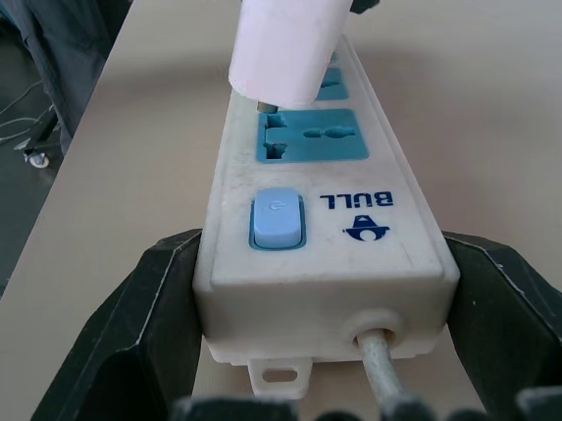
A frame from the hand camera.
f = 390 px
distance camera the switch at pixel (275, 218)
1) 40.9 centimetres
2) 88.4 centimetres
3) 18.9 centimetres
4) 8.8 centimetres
4
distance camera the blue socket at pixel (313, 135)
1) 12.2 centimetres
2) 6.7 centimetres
1
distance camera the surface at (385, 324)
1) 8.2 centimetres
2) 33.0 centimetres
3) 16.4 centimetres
1
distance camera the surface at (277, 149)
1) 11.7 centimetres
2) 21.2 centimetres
1
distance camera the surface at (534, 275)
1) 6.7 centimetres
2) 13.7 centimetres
1
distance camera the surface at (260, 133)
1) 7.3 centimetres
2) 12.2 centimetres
2
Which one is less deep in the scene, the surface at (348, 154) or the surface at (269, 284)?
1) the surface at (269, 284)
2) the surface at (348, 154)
1
